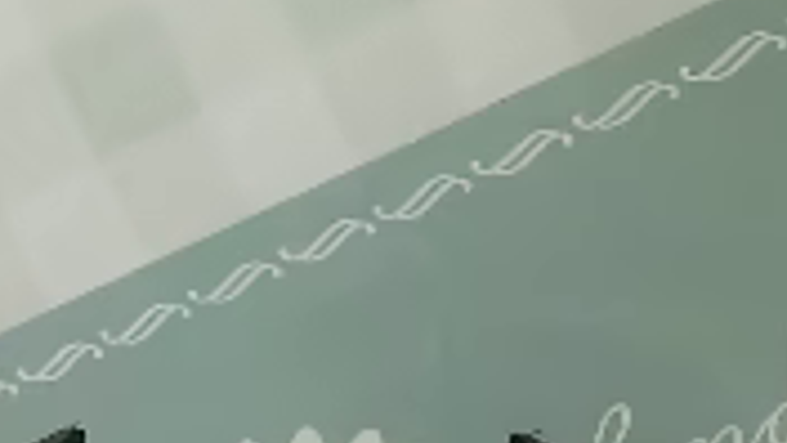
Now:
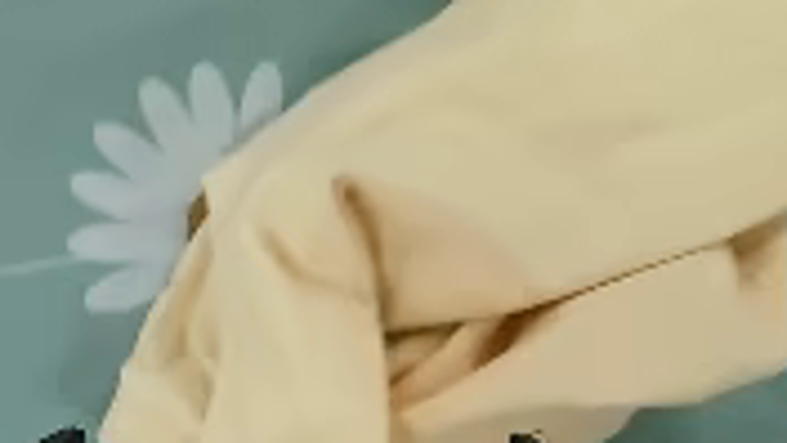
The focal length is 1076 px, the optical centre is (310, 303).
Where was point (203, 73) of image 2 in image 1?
out of view
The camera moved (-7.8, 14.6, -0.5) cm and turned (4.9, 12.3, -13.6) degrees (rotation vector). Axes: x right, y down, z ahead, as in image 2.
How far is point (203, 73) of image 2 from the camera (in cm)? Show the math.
Match in image 1: out of view, so can't triangulate
Depth by eye ~ 35.9 cm
